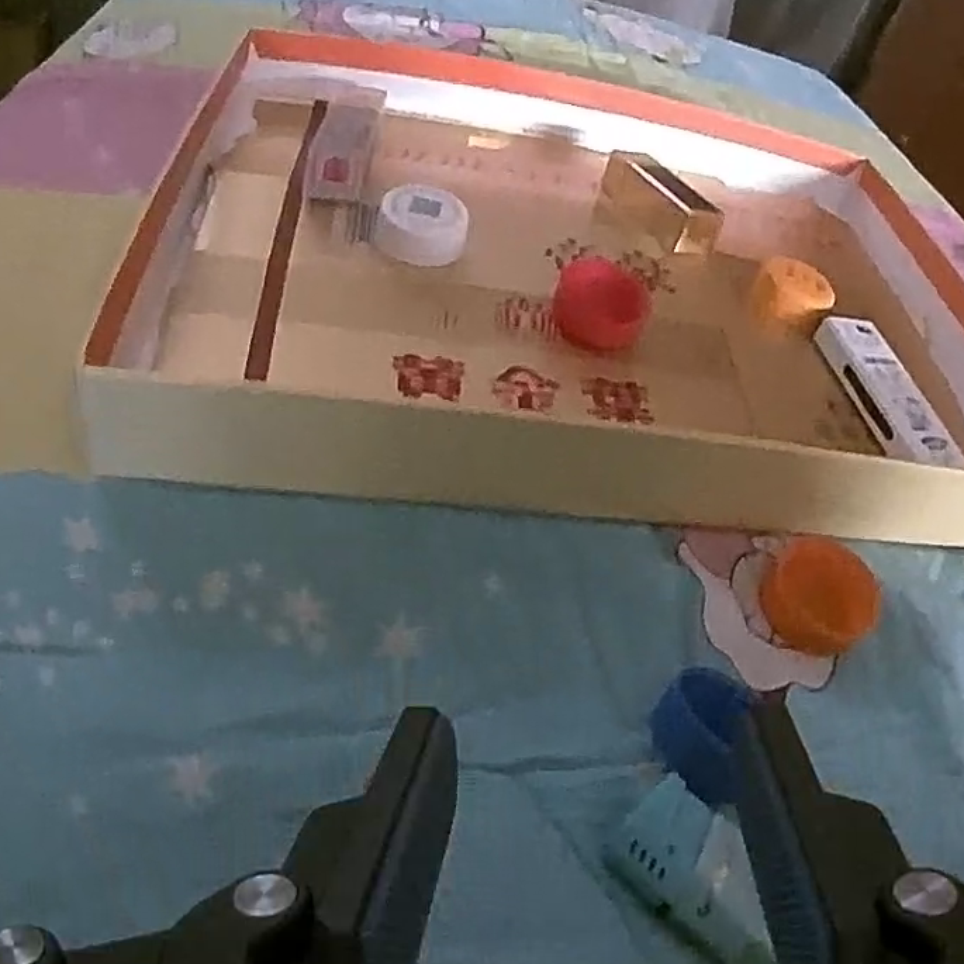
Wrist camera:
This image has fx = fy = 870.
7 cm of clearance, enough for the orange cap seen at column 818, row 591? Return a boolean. true
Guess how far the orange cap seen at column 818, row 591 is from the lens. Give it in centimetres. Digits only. 21.3
